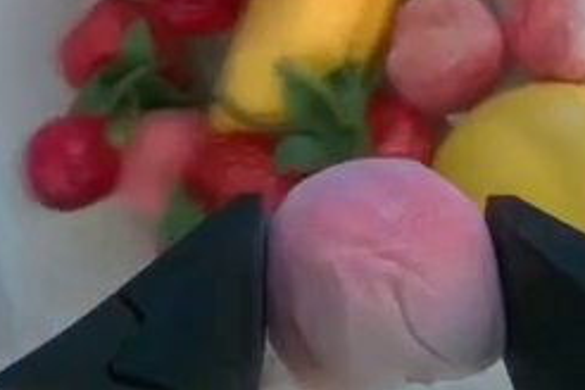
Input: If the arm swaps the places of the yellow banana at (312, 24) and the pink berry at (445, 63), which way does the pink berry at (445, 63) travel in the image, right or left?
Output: left
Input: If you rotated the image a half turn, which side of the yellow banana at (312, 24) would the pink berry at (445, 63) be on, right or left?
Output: left
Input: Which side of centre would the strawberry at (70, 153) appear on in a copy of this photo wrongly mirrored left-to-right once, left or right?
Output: right
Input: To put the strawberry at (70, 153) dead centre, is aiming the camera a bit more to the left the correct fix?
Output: yes
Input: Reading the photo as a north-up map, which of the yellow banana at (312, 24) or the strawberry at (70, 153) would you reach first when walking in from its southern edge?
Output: the strawberry
